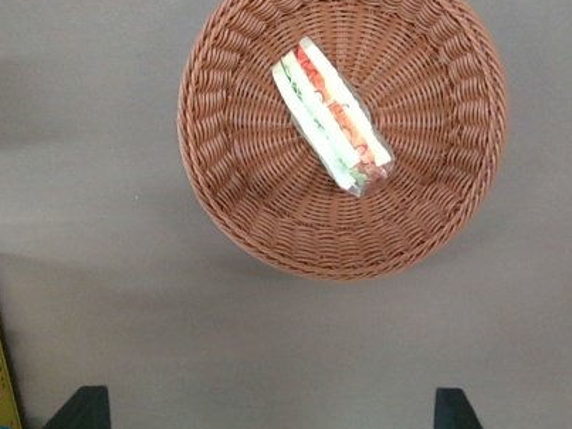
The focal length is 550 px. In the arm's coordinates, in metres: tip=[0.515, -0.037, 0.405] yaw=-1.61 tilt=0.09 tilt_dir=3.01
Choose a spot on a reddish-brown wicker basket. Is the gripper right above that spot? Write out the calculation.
Reddish-brown wicker basket: at (406, 41)
Spot straight below the gripper: (305, 170)
Offset right in the picture ≈ 0.095 m
Offset up in the picture ≈ 0.120 m
Picture right, in the arm's axes = (cos(yaw), sin(yaw)) = (cos(-1.61), sin(-1.61)) = (-0.039, -0.999)
Picture up, in the arm's axes = (-sin(yaw), cos(yaw)) = (0.999, -0.039)
Move = offset right * picture right + offset up * picture up = 0.095 * (-0.039, -0.999) + 0.120 * (0.999, -0.039) = (0.116, -0.100) m
Target = tip + move = (0.515, -0.037) + (0.116, -0.100) = (0.631, -0.137) m
Length of the move = sqrt(0.116^2 + (-0.100)^2) = 0.153 m
Lined up (within 0.02 m)? 0.153 >= 0.02, so no
